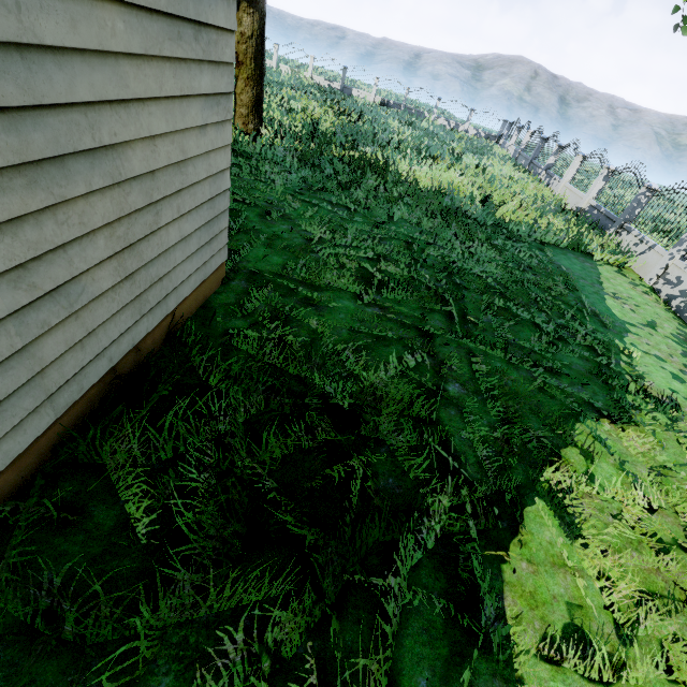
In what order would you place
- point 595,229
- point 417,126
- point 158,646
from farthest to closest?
point 417,126 > point 595,229 > point 158,646

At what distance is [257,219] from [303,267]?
2091 mm

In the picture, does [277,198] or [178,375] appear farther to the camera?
[277,198]

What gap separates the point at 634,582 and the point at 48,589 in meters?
4.70

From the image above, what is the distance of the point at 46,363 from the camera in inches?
92.6

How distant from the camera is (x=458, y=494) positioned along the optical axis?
343 cm

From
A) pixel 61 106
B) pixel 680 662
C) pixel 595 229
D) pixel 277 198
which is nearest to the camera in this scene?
pixel 61 106

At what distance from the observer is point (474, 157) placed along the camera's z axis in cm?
2044

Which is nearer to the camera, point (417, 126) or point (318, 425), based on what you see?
point (318, 425)

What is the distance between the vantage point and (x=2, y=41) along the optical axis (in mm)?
1569

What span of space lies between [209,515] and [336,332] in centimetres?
286

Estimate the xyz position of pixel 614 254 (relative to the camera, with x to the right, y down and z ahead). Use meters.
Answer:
(8.94, -2.92, 11.33)

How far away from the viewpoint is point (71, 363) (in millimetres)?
2586

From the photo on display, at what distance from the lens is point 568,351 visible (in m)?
6.06

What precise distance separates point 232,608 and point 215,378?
2.06m

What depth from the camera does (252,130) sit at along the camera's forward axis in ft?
37.7

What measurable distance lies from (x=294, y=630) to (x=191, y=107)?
4191 millimetres

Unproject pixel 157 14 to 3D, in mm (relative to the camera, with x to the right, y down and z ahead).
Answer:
(-1294, -2286, 2387)

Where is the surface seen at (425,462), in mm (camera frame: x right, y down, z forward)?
(819, 1182, 3424)

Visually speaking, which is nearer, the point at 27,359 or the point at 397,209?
the point at 27,359

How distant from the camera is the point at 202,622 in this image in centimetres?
224

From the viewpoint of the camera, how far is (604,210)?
45.8 ft

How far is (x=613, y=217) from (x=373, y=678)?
658 inches
